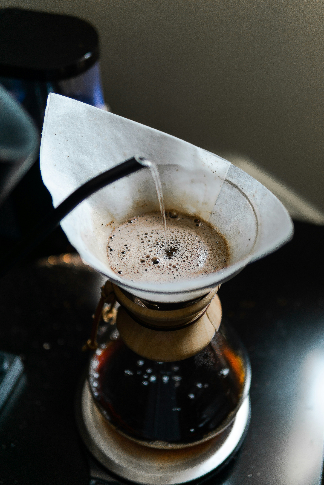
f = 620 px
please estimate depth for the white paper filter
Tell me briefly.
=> The estimated depth of the white paper filter from the camera is 48cm.
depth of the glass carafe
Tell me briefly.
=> Along the camera's viewing axis, the glass carafe is 49cm out.
